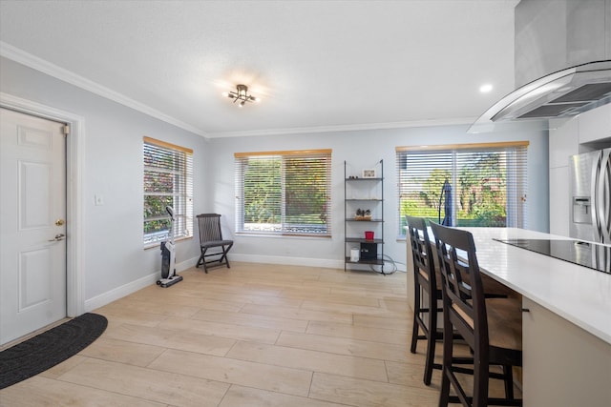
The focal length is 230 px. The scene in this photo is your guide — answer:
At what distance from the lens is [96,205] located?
103 inches

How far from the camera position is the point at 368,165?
3957 millimetres

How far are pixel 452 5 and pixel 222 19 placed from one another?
153cm

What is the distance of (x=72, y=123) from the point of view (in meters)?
2.39

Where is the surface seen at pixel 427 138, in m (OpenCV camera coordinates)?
(1.95, -1.04, 3.75)

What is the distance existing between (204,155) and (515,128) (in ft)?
14.6

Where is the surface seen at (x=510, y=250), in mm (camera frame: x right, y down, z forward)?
(1335, 305, 1527)

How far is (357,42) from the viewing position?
1.87m

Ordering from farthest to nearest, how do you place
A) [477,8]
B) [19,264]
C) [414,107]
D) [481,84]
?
1. [414,107]
2. [481,84]
3. [19,264]
4. [477,8]

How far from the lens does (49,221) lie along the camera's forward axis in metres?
2.29

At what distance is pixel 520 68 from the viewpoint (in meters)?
1.54

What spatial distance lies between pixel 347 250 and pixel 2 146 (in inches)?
161

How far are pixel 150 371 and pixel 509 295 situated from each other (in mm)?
2552

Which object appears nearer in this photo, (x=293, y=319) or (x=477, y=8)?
(x=477, y=8)

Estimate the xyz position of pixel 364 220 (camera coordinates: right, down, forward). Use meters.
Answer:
(0.97, 0.28, 3.85)

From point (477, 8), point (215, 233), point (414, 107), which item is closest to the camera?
point (477, 8)

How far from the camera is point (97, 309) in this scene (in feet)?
8.41

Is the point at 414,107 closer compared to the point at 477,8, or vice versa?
the point at 477,8

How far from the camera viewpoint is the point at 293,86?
2.60 m

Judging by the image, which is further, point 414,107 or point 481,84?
point 414,107

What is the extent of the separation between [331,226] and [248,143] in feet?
7.12

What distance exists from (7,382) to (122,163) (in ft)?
7.17

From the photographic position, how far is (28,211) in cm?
212
